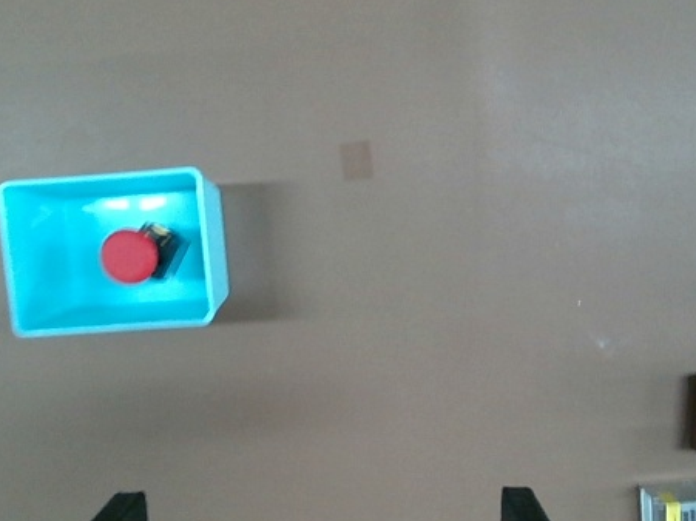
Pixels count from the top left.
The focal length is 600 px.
Operator: Give me the depth of the spot at pixel (168, 315).
a: 0.939 m
b: 0.442 m
c: 0.098 m
d: 0.208 m
Robot: b
Operator: From where this photo was taken, how far away is the spot at pixel (295, 124)?
a: 0.095 m
b: 0.162 m
c: 0.471 m
d: 0.277 m
Robot: c
Operator: What is the depth value of the spot at pixel (142, 182)?
a: 0.239 m
b: 0.132 m
c: 0.431 m
Robot: c
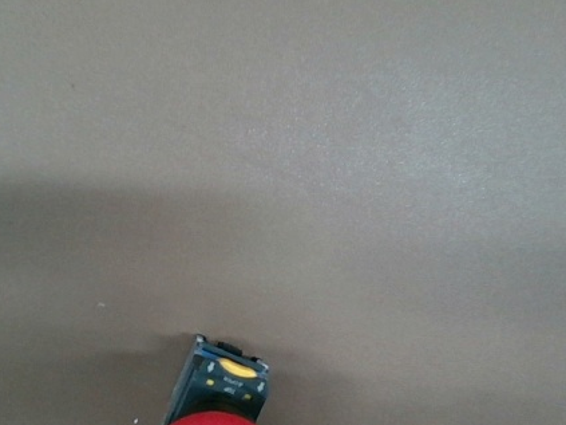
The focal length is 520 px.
Operator: Give me the depth of the spot at pixel (398, 224).
a: 0.210 m
b: 0.138 m
Robot: a
Operator: From where this photo was taken, how far away is the spot at pixel (388, 237)?
a: 0.343 m
b: 0.210 m
Robot: b
Operator: What is the depth value of the spot at pixel (499, 103)?
a: 0.212 m
b: 0.457 m
Robot: a
